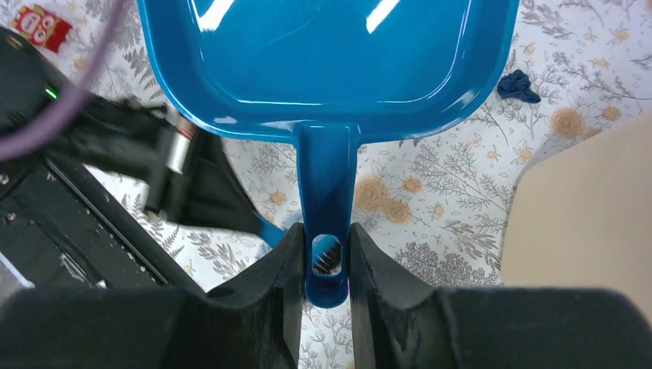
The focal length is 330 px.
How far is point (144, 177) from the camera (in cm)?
26.4
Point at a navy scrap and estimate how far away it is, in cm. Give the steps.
Location: (517, 85)
Opposite edges: (505, 98), (530, 84)
Span in the image = sqrt((530 - 505)^2 + (98 - 84)^2) = 29 px
Physical span ≈ 3.5 cm
Distance from the camera = focal length * physical span / span in the image = 330 * 3.5 / 29 = 39.8 cm
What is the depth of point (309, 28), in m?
0.113
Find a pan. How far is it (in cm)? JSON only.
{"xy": [330, 54], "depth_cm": 11.6}
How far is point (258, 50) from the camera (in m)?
0.115
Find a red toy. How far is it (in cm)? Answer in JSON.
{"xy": [39, 25], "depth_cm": 47.4}
